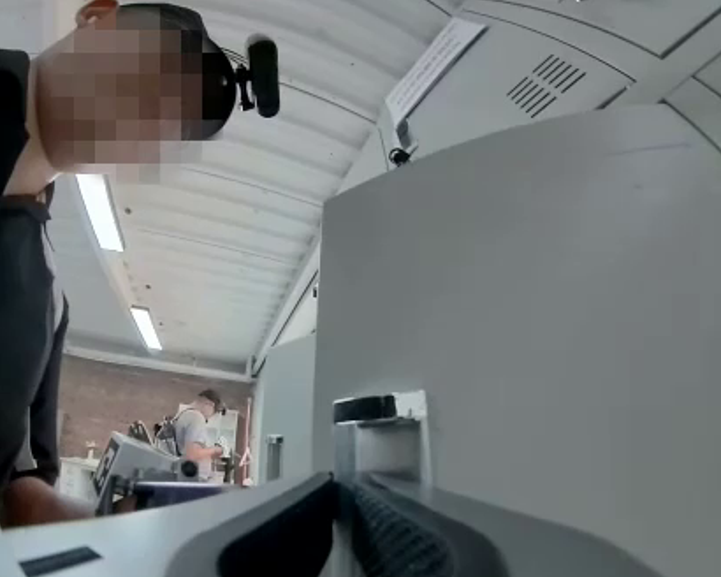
Is the spot at pixel [306, 243] nearer than 5 metres to the camera or not?
(A) Yes (B) No
=> (A) Yes
What's the depth of the spot at pixel [291, 219] in this frame?
(A) 2.15 metres (B) 1.19 metres
=> (A) 2.15 metres
need distance the spot at pixel [319, 118] to the spot at pixel [255, 138]
(A) 0.42 metres (B) 0.22 metres
=> (A) 0.42 metres
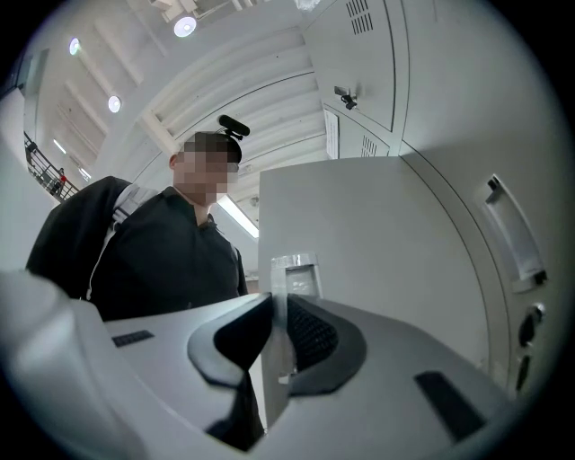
Is the spot at pixel [242, 198] nearer than 1 metre to the camera or not?
(A) No (B) Yes
=> (A) No
What's the depth of the spot at pixel [170, 150] in this frame?
(A) 0.60 metres (B) 0.88 metres (C) 1.28 metres (D) 0.41 metres
=> (C) 1.28 metres
need distance the spot at pixel [375, 118] to the spot at pixel [360, 143]
(A) 0.22 metres (B) 0.05 metres (C) 0.10 metres (D) 0.02 metres
=> (C) 0.10 metres
